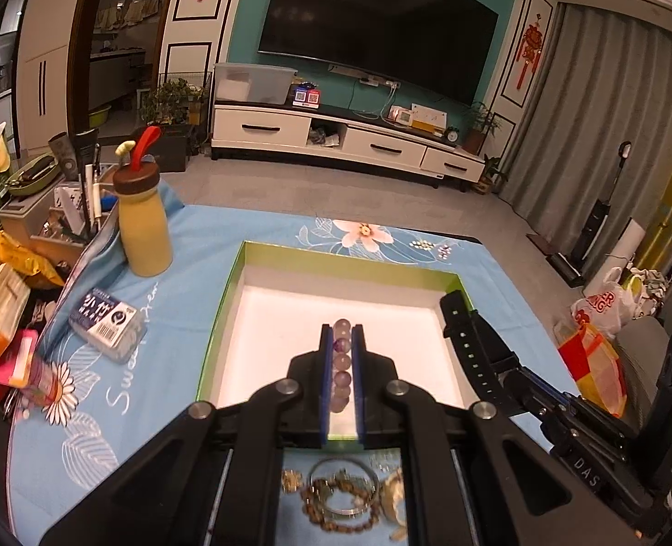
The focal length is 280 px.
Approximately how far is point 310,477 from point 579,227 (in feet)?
8.039

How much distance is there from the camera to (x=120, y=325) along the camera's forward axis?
0.741ft

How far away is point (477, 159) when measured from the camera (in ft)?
6.383

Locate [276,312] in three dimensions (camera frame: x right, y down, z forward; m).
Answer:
(-0.072, 0.047, 0.333)

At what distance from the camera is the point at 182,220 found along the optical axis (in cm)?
41.5

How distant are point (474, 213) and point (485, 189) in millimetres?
599

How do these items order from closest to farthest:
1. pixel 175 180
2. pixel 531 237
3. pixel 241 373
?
pixel 241 373 < pixel 175 180 < pixel 531 237

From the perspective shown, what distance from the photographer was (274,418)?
67 mm

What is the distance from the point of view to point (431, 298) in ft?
1.255

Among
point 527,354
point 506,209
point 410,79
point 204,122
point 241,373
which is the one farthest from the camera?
point 506,209

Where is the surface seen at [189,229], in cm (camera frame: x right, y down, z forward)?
(-23.6, -6.7, 40.6)

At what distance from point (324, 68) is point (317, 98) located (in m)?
0.329

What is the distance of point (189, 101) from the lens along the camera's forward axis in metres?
1.375

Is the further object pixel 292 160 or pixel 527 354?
pixel 292 160

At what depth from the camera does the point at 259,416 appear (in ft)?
0.222

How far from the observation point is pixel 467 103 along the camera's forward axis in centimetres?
180.7

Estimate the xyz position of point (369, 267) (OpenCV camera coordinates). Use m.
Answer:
(0.040, -0.007, 0.336)

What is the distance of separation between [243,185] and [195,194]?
0.937 ft

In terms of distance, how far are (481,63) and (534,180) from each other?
1157 mm

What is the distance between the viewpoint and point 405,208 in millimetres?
1693

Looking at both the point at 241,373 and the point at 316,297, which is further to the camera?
the point at 316,297

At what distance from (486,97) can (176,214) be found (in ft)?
8.271

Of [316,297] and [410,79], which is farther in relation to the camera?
[410,79]
